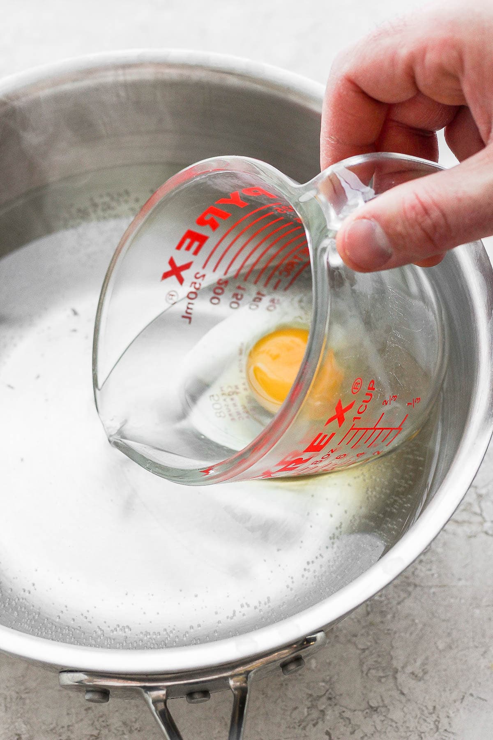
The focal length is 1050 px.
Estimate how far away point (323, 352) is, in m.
0.231
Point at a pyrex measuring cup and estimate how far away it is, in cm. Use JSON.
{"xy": [261, 329], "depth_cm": 32.2}
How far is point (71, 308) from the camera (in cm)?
33.8
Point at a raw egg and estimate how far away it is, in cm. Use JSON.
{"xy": [285, 368], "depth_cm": 31.0}
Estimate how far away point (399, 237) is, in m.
0.223
